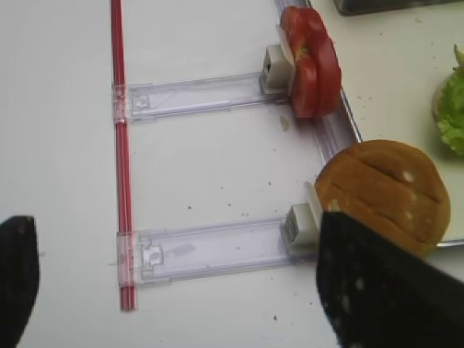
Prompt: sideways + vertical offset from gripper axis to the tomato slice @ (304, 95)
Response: right: 0.098 m; down: 0.022 m

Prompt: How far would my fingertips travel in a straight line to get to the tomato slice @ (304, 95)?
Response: 0.245 m

